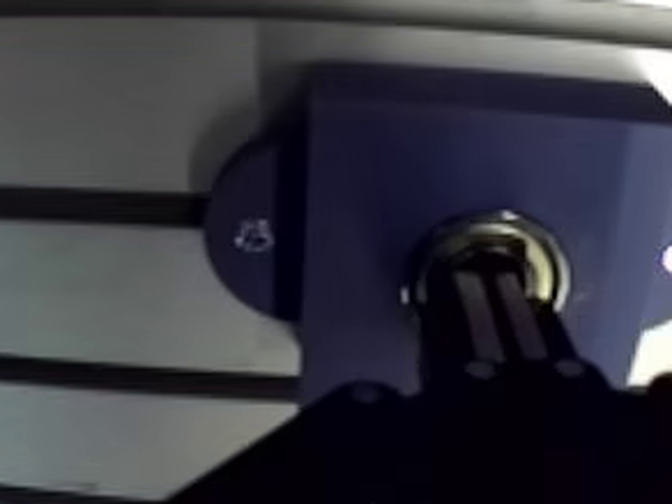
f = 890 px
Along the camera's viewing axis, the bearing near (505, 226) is 17.1 centimetres out.
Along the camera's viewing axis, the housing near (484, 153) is 16.6 centimetres out.
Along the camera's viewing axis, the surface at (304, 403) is 19.3 centimetres out.
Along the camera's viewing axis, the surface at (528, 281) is 17.5 centimetres out.
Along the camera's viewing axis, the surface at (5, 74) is 18.2 centimetres out.
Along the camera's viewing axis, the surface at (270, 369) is 22.1 centimetres out.
